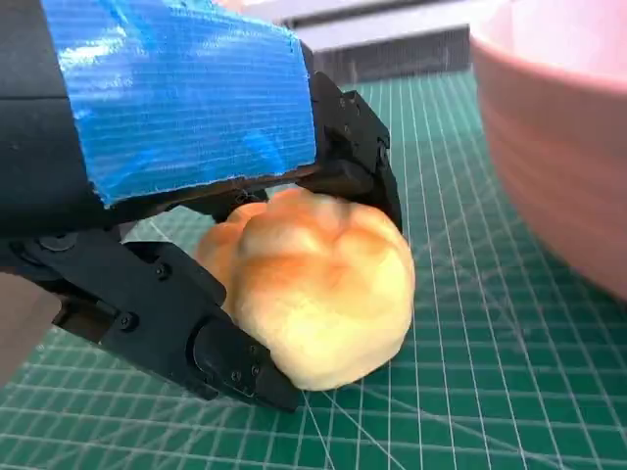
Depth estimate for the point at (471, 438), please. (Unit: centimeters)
Around 11.6 cm.

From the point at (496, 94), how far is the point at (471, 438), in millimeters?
Around 103 mm.

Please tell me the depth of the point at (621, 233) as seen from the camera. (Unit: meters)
Around 0.092 m.

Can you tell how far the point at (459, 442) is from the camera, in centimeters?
Around 11.5 cm.

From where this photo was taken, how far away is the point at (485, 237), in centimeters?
Around 18.6 cm.

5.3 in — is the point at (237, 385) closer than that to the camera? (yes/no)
Yes.

